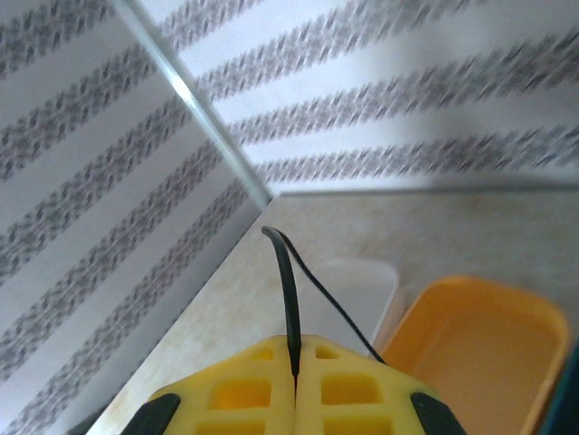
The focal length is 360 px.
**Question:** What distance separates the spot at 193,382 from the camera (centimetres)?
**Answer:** about 6.7 cm

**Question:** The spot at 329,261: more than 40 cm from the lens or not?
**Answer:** yes

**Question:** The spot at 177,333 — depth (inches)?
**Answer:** about 31.1 in

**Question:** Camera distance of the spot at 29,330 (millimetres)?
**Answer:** about 685 mm

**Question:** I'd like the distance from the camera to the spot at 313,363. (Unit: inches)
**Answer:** about 2.9 in

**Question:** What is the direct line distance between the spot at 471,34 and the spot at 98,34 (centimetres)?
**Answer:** about 72.2 cm

